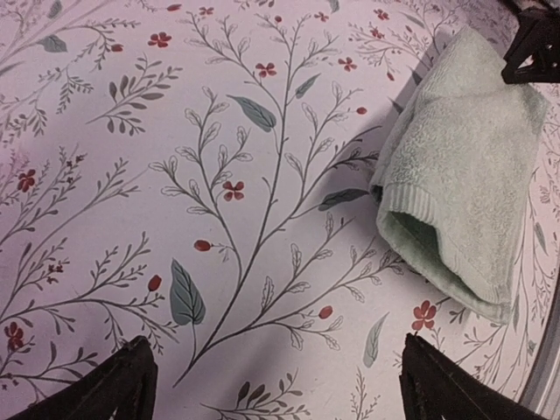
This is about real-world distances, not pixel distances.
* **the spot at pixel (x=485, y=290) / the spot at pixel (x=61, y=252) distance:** 24.3 centimetres
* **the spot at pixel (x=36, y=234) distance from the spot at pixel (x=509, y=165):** 32.7 centimetres
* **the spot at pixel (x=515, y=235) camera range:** 17.6 centimetres
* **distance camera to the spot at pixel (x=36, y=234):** 12.7 centimetres
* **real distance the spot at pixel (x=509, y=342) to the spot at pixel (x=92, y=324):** 27.4 centimetres
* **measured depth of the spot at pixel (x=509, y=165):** 18.7 centimetres
